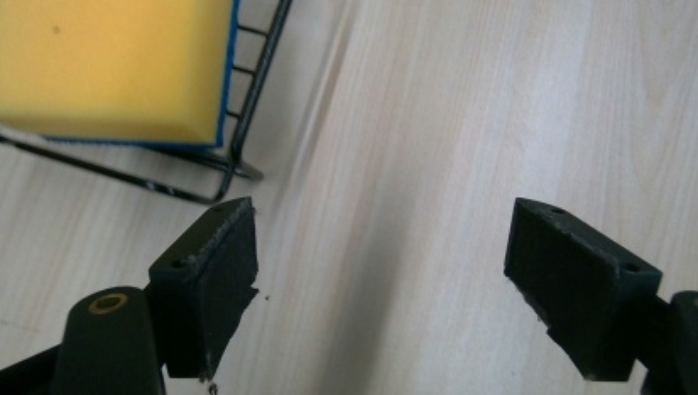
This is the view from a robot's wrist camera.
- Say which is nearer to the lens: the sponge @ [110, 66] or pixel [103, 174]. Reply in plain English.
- It's the sponge @ [110, 66].
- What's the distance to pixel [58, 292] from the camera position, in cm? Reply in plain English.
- About 16.6 cm.
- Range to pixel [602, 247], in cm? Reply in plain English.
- Close to 7.1 cm.
